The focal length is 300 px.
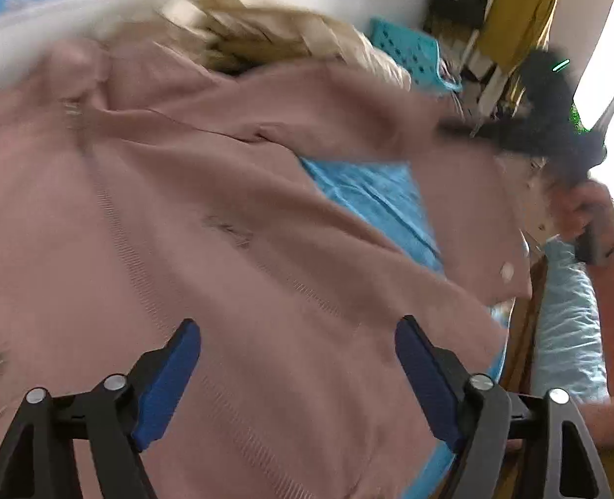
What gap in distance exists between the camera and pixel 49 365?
4.10 inches

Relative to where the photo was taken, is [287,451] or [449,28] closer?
[287,451]

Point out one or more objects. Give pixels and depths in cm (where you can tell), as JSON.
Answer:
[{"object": "pink button-front jacket", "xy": [107, 218], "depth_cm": 16.9}, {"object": "clothes rack", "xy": [506, 2]}, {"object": "teal basket", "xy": [412, 51], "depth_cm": 61.7}, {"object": "blue table cover", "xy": [368, 194], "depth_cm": 31.2}]

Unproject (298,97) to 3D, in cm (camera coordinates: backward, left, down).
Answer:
(-26.0, 0.6, -14.3)

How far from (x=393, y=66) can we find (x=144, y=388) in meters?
0.459

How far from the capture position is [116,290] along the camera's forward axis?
146 millimetres

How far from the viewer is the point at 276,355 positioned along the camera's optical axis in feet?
0.491

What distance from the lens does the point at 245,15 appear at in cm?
27.5

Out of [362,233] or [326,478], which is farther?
[362,233]

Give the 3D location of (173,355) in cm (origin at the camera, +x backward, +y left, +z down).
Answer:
(-8.4, 4.1, 3.3)

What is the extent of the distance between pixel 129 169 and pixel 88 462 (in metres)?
0.200

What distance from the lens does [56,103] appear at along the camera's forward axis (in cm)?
19.3

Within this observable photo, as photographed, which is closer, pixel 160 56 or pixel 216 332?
pixel 216 332

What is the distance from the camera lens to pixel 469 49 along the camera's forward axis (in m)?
0.735

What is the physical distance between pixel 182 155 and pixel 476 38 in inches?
39.97

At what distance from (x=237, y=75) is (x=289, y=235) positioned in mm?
237

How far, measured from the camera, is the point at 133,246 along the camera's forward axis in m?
0.165

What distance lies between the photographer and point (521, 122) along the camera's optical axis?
18.3 cm
